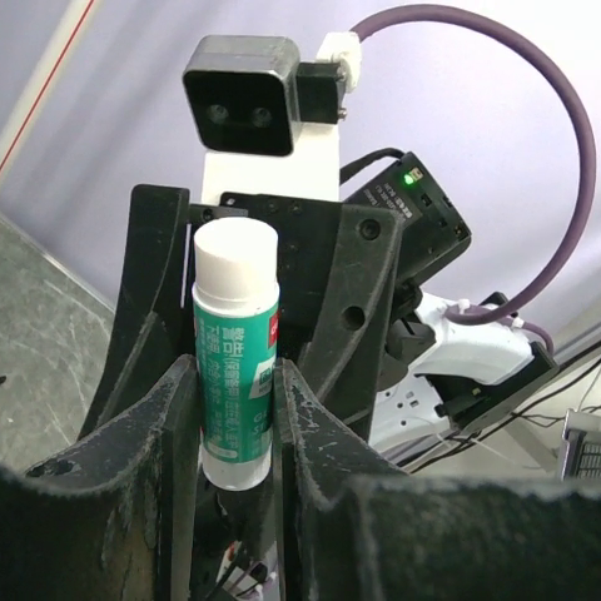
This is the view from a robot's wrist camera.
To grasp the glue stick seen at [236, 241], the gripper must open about 1.8 centimetres.
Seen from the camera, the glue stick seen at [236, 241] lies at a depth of 11.3 centimetres.
